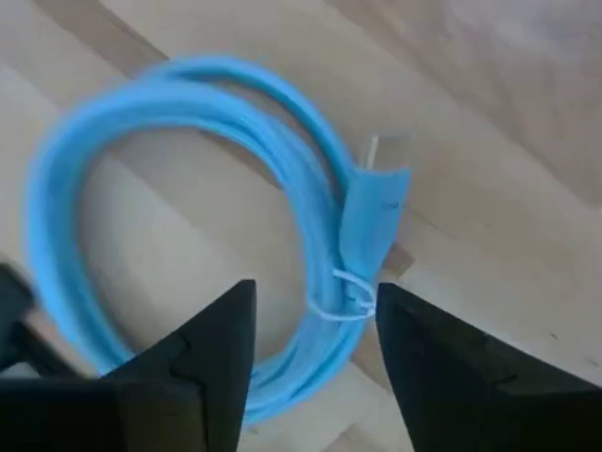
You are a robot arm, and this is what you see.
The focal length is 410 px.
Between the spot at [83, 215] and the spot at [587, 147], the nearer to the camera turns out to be the spot at [587, 147].
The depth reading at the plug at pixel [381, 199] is 10.6 cm.
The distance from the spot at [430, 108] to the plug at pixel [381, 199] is 3.6 cm.
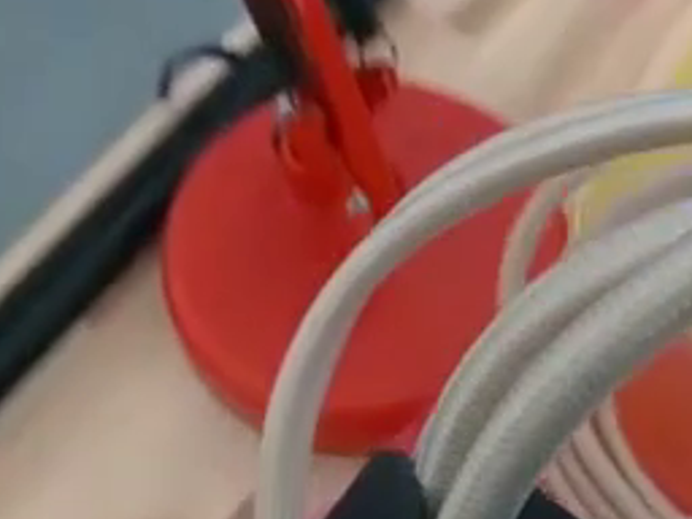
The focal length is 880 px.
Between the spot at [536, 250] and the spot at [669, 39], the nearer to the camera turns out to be the spot at [536, 250].
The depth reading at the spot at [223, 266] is 30.9 cm.
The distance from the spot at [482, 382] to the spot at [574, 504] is 17.5 cm.
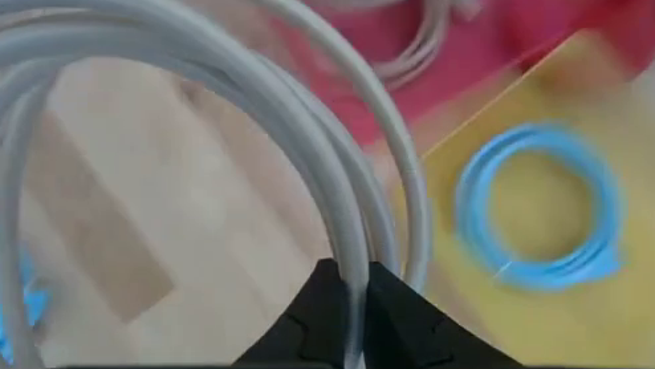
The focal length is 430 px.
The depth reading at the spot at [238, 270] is 32.2 cm.
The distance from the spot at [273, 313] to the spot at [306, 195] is 9.4 cm.
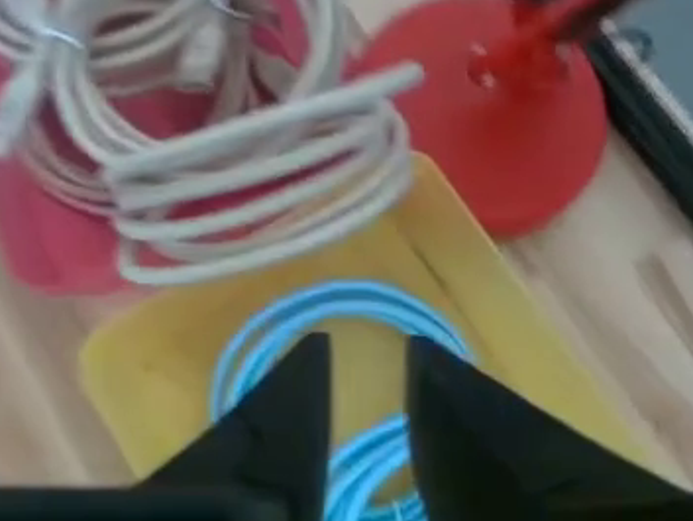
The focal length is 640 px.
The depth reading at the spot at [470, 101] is 35.9 cm.
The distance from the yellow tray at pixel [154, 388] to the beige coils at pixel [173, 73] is 16.4 cm.
